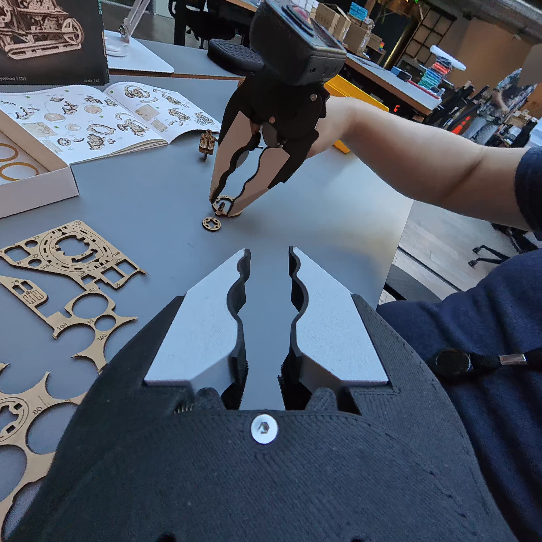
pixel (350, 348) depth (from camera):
72 mm
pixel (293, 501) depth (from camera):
41 mm
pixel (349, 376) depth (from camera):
64 mm
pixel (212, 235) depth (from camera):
266 mm
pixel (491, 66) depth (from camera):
4946 mm
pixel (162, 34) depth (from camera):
2775 mm
